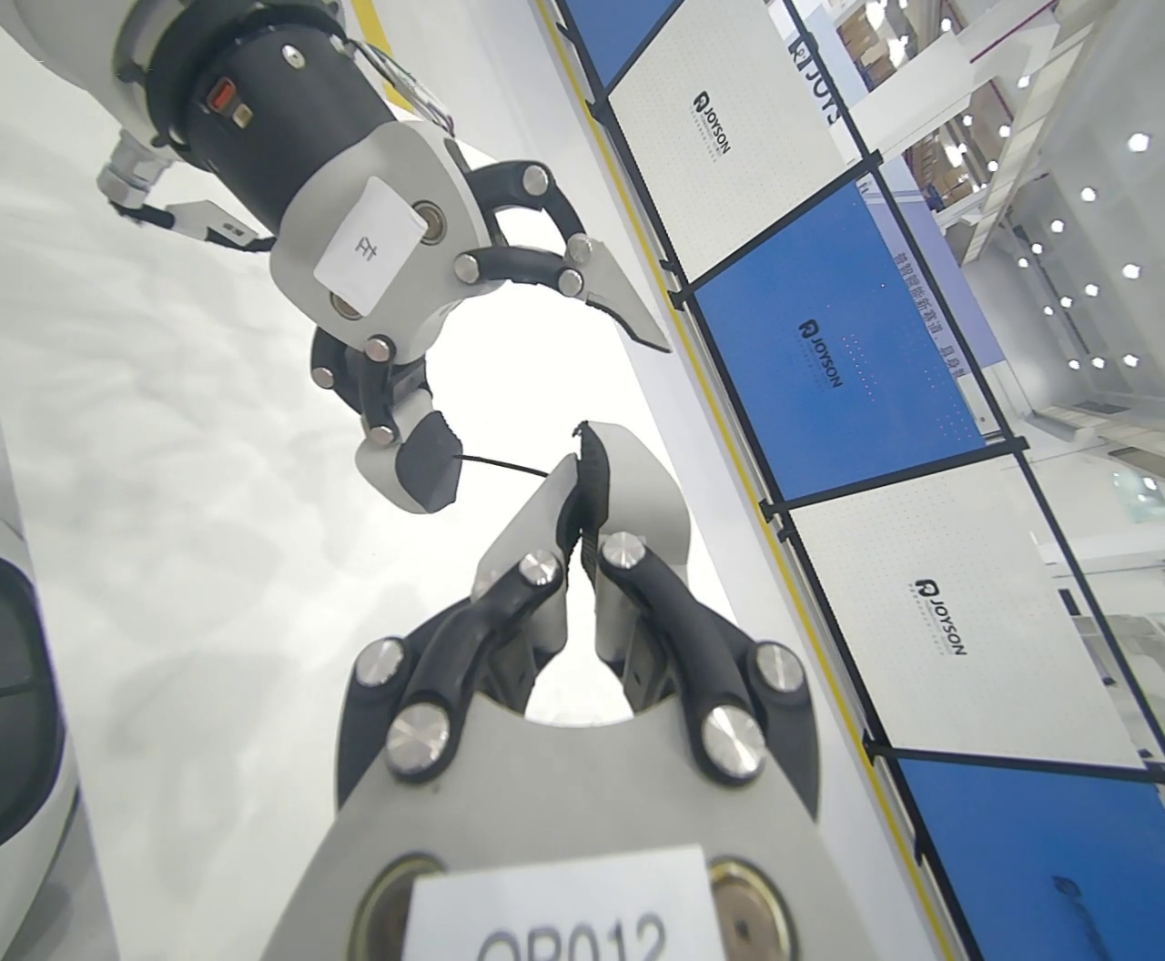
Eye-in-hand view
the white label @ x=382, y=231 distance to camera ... 12 centimetres
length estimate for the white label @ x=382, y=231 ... 4 centimetres
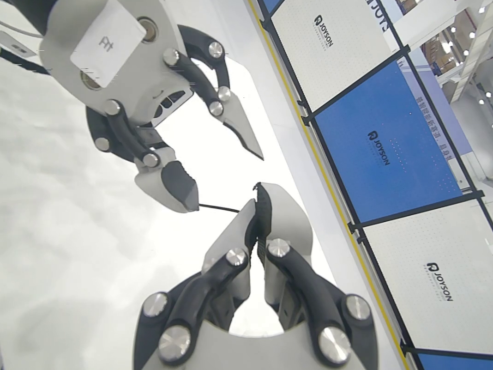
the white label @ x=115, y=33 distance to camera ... 13 centimetres
